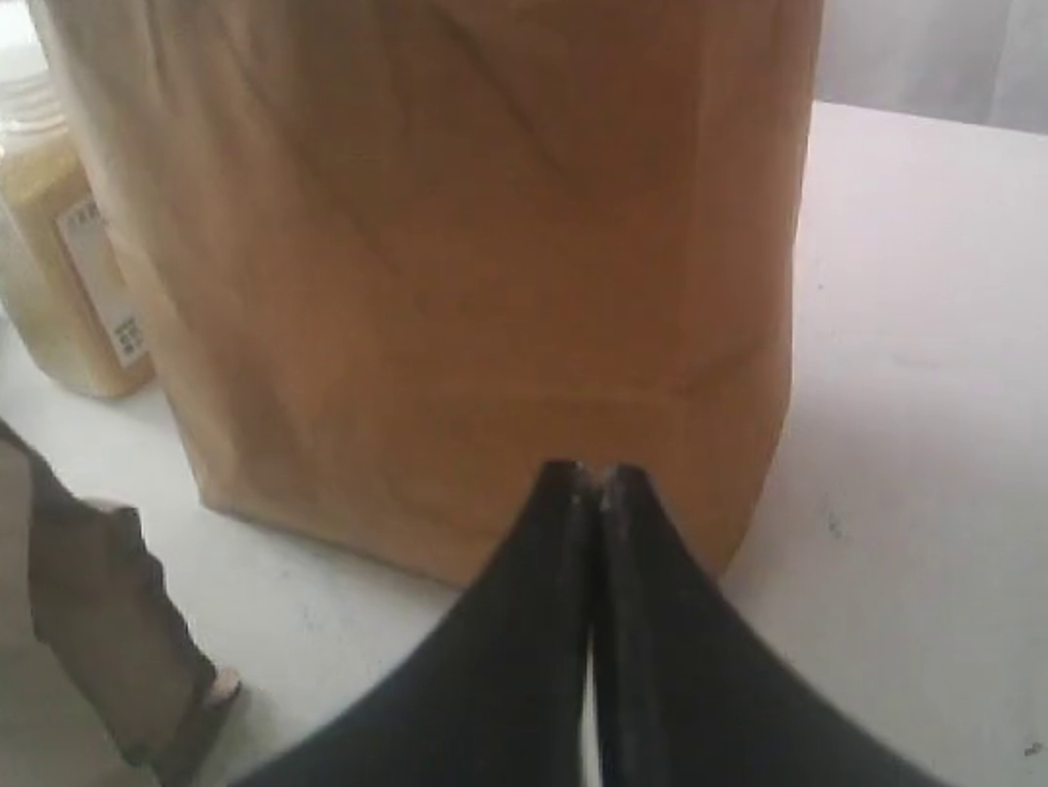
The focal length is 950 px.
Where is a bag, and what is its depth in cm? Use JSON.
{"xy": [446, 227], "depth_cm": 23.7}
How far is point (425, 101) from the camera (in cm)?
21.5
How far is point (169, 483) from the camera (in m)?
0.425
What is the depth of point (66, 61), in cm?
27.0
